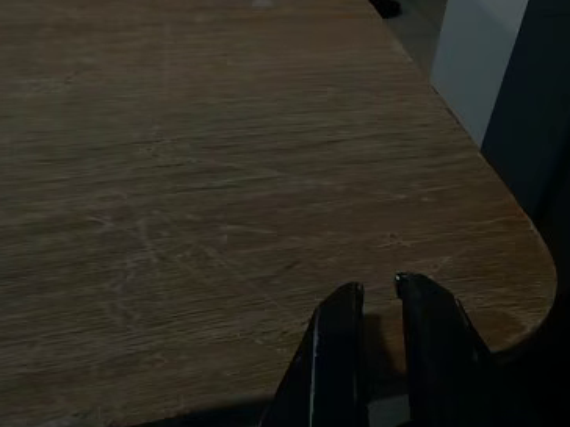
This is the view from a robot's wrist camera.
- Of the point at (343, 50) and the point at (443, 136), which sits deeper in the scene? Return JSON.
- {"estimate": "point at (343, 50)"}
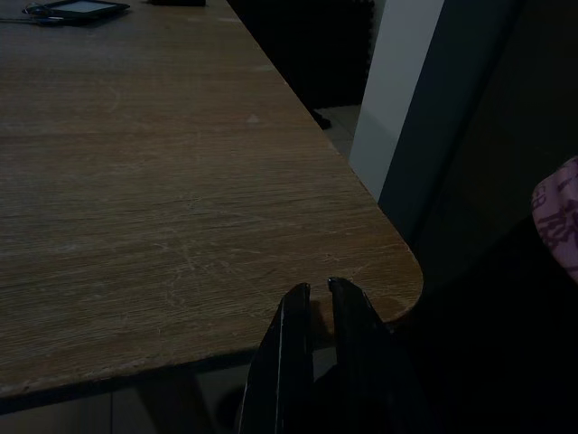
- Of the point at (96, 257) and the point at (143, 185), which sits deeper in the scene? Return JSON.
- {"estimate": "point at (143, 185)"}
